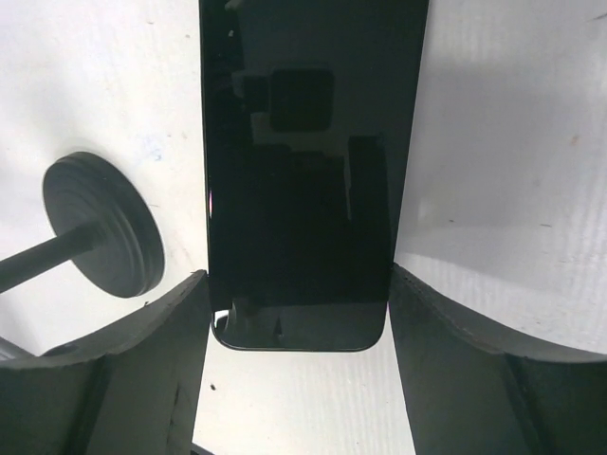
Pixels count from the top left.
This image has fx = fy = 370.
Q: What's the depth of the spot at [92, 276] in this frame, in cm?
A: 29.0 cm.
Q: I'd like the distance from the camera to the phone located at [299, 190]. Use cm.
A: 13.3 cm.
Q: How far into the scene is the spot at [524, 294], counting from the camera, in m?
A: 0.144 m.
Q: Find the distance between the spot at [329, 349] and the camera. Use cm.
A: 15.2 cm.
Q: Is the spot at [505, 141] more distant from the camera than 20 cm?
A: No.
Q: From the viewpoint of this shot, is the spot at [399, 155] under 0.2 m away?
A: Yes.
